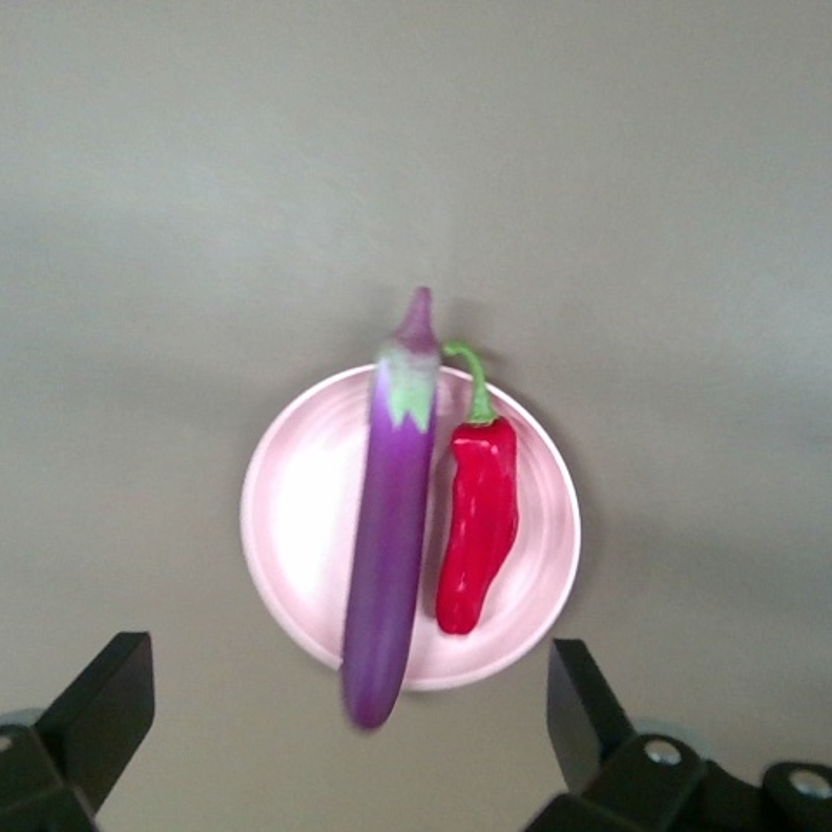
Is the eggplant wider than a width of 19 mm? Answer yes or no.
Answer:
Yes.
Looking at the picture, would you say the plate near (304, 522) is left or right of the chili?
Answer:
Left.
